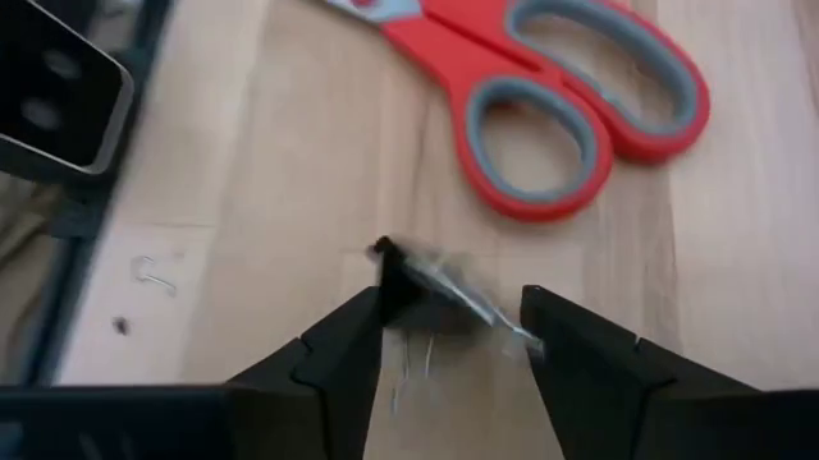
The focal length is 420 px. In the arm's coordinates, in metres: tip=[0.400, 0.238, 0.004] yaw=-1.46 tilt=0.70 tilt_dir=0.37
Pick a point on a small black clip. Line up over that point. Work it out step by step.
Small black clip: at (429, 297)
Going straight down, the gripper lands at: (453, 301)
Offset right in the image ≈ -0.006 m
Offset up in the image ≈ 0.001 m
Image right, in the arm's axes = (cos(yaw), sin(yaw)) = (cos(-1.46), sin(-1.46)) = (0.111, -0.994)
Image up, in the arm's axes = (-sin(yaw), cos(yaw)) = (0.994, 0.111)
Move = offset right × image right + offset up × image up = -0.006 × (0.111, -0.994) + 0.001 × (0.994, 0.111) = (0.000, 0.006) m
New position = tip + move = (0.400, 0.238) + (0.000, 0.006) = (0.400, 0.244) m
Length of the move = √(0.000² + 0.006²) = 0.006 m
Lined up before moving (within 0.02 m)? 0.006 < 0.02, so yes
